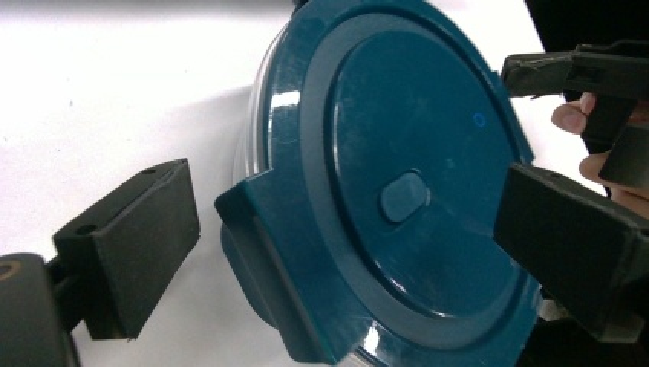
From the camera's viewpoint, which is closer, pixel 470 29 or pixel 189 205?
pixel 189 205

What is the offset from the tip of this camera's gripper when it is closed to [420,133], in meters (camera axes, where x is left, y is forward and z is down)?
(-0.029, 0.010, -0.013)

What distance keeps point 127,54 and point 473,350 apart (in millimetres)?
171

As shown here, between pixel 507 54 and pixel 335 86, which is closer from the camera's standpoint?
pixel 335 86

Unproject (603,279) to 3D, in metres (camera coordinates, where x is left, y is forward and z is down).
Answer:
(-0.055, 0.065, 0.019)

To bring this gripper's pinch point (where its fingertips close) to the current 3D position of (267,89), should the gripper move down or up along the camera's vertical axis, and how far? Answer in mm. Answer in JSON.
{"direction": "up", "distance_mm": 20}

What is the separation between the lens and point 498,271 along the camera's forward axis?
12.7 cm

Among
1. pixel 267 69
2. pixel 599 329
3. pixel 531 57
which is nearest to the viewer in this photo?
pixel 599 329

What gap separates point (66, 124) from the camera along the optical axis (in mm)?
117

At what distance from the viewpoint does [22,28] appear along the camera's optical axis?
0.116m

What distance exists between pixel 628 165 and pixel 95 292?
0.163 m

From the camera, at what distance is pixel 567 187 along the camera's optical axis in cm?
7.6

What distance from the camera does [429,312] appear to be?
0.102 metres

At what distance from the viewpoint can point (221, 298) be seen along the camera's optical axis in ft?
0.440

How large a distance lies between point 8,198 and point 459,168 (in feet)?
0.504

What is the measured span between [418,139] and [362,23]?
0.045 m

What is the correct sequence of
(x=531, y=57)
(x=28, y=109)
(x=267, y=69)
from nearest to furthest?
(x=267, y=69)
(x=28, y=109)
(x=531, y=57)

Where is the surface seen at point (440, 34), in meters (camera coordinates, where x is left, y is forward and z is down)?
(-0.050, 0.144, -0.065)

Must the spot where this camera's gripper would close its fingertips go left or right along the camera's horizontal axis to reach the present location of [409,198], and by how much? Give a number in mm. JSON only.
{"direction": "right", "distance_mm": 22}

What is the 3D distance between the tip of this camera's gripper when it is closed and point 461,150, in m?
0.055

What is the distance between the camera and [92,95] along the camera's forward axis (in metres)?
0.124

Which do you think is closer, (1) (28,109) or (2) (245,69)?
(1) (28,109)

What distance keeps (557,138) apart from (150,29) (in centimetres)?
41.0

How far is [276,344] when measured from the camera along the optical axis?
143mm

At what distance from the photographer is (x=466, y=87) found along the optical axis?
5.63 inches

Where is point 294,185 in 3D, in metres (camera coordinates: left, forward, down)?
(0.008, 0.084, 0.000)

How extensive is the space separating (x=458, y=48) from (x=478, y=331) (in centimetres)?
11.7
